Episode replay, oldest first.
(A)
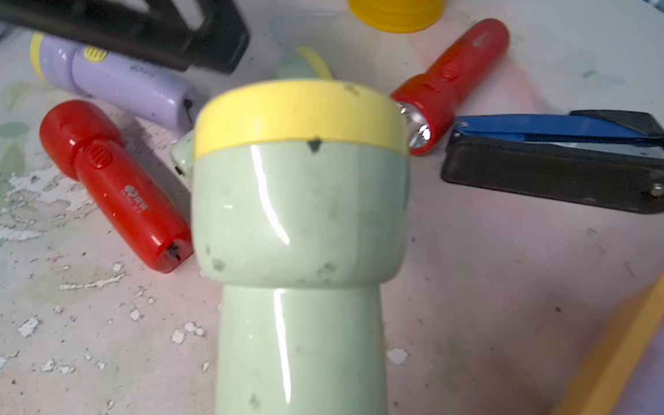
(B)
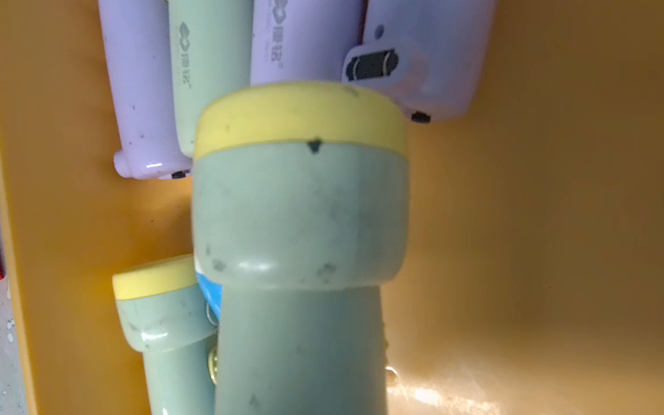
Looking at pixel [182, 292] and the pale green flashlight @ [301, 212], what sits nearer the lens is the pale green flashlight @ [301, 212].
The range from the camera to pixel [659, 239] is 12.4 centimeters.
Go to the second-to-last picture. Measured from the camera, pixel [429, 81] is 28.3 centimeters away.
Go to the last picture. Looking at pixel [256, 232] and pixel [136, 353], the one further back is pixel [136, 353].
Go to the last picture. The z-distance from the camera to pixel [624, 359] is 12.7 centimeters.
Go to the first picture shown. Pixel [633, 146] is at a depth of 29.5 centimeters.
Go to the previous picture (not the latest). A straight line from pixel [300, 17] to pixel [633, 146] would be 27.8 centimeters long.
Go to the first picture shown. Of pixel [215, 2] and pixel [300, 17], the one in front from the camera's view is pixel [215, 2].
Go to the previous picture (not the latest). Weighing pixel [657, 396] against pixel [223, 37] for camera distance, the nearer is pixel [223, 37].
